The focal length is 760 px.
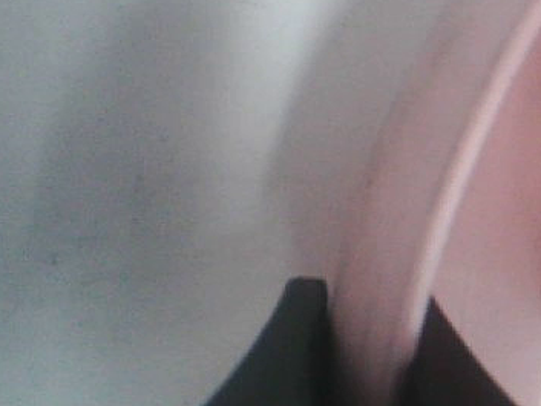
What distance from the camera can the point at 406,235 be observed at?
0.096 meters

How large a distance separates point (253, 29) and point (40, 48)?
0.039 metres

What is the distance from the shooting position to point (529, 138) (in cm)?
13.7

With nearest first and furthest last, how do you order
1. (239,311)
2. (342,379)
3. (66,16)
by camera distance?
(342,379) < (66,16) < (239,311)

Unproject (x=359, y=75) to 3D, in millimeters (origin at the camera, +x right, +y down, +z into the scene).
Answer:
(19, -27, 160)

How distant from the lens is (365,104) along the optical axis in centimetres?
16.2

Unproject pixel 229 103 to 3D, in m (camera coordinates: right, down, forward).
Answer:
(-0.008, -0.019, 0.147)

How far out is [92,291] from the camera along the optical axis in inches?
5.66

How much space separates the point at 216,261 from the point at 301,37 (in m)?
0.047

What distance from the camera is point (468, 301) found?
136mm

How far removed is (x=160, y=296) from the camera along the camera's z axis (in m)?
0.149

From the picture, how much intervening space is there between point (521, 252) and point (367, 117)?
0.044m

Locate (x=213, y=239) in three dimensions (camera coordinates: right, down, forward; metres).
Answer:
(-0.011, 0.007, 0.150)

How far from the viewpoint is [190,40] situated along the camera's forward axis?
0.464 feet

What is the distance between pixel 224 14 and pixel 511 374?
0.285 ft

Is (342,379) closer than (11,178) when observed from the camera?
Yes

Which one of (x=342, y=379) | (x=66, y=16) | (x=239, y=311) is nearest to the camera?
(x=342, y=379)

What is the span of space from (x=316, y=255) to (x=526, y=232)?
4.3 cm

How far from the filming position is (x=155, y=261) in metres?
0.147

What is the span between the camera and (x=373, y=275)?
3.95 inches

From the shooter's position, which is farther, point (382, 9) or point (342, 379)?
point (382, 9)
